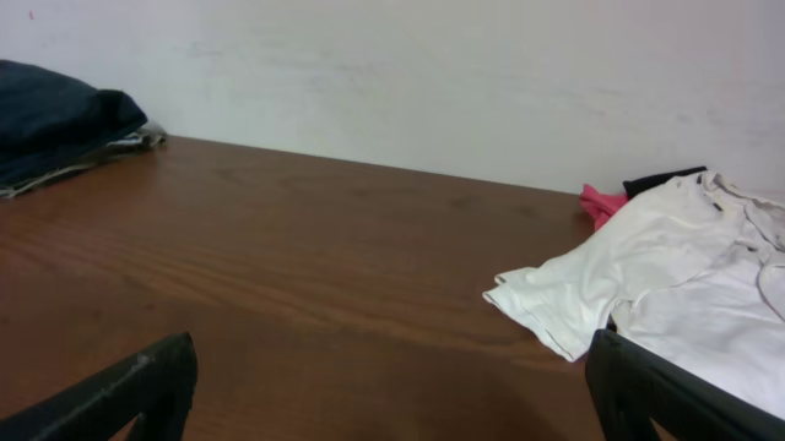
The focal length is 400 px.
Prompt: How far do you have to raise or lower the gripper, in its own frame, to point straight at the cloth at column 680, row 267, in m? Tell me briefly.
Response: Shift 0.139 meters down.

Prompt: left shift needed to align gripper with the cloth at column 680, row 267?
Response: No

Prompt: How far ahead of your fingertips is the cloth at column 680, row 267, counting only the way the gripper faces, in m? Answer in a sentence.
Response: Along where the gripper points, the separation between its tips and the cloth at column 680, row 267 is 0.272 meters.

